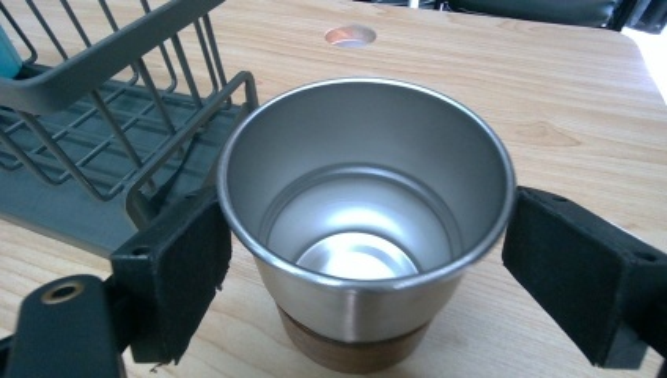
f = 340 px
how far apart point [593, 289] and the cup seen at [365, 213]
0.084 m
Find the distance between the cup seen at [365, 213] and the camera.
0.140 m
What's the camera depth reading for point [589, 276]?
0.065 m
delta depth point [449, 311] vs point [208, 296]?
0.070 m
how about point [593, 289], is it farther than 0.032 m from the camera
(yes/no)
yes
How far does point [546, 49] lie from the point of view of this shot?
0.300 m
Point [316, 186] and point [581, 128]: how much farther off is the second one?
0.095 m
Please give distance of point [589, 276] from point [449, 311].
0.091 m
